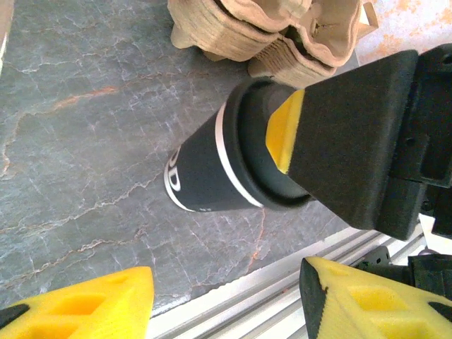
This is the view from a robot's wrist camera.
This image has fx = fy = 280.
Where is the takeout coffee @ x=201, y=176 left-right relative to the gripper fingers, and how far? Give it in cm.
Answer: Left by 1.7 cm
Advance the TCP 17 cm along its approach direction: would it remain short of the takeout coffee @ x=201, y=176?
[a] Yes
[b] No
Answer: b
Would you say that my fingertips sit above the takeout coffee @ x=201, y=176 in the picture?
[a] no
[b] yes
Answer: a
